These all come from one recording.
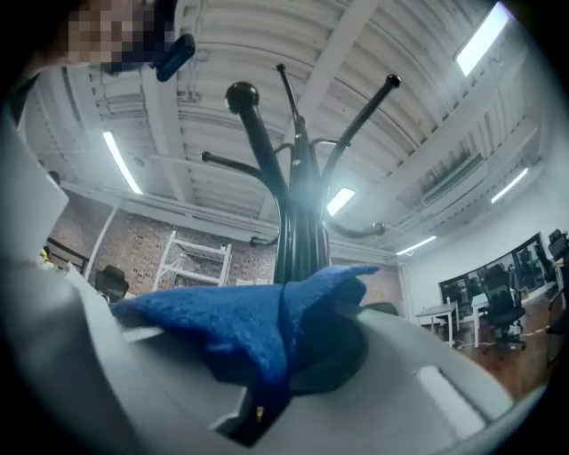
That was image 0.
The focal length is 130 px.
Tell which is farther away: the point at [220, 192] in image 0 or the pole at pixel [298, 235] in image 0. The point at [220, 192] in image 0.
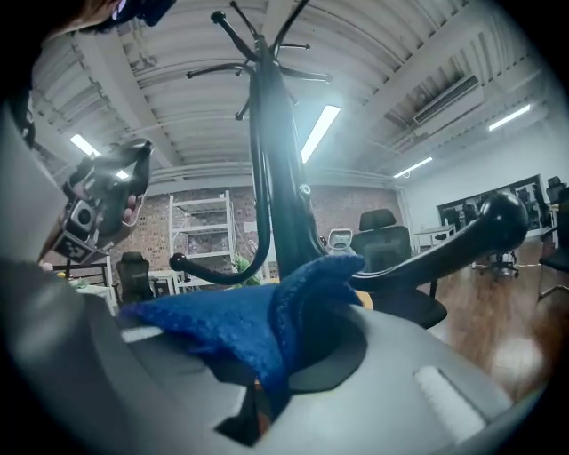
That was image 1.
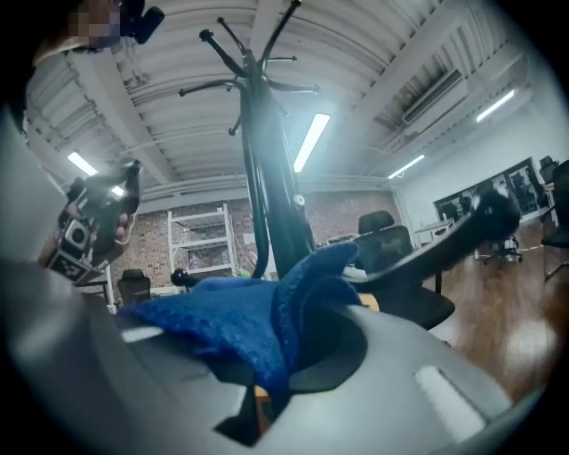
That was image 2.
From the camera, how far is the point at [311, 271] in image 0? 0.11 meters.
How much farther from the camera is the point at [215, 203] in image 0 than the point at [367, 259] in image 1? 1.72 meters.
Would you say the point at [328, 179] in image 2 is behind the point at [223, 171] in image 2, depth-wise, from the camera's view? Yep.
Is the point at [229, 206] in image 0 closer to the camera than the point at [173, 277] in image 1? Nope.
